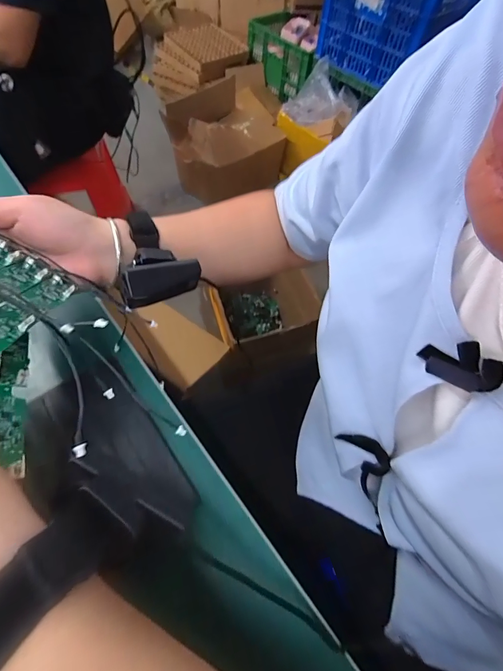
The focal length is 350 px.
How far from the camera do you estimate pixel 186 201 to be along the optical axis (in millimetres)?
1480

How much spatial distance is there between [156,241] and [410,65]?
240 millimetres

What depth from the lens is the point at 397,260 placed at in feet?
0.801

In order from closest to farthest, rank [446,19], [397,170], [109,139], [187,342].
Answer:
[397,170] → [187,342] → [109,139] → [446,19]

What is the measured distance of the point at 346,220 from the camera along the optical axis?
26.8 centimetres

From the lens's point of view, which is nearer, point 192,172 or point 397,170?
point 397,170

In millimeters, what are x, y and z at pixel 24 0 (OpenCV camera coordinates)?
(-421, -623, 561)

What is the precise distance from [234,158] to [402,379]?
49.43 inches

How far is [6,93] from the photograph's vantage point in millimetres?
717

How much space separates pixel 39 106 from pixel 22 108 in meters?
0.038

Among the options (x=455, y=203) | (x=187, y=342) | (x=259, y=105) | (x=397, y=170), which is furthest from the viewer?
(x=259, y=105)

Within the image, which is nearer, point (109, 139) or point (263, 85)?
point (109, 139)

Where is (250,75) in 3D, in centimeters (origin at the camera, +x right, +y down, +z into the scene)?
(-0.5, -118.5, 145.8)

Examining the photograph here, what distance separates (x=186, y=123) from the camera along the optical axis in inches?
48.62

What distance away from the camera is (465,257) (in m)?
0.215

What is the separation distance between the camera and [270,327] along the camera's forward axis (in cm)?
113.9

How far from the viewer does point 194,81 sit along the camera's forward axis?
5.202 ft

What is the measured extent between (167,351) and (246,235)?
0.464 m

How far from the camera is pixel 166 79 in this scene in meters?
1.559

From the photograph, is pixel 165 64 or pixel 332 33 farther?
pixel 165 64

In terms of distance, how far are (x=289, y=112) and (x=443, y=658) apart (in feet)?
4.991

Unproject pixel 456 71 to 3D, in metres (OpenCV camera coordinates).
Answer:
(0.123, -0.159, 0.198)

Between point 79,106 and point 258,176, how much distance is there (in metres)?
0.746
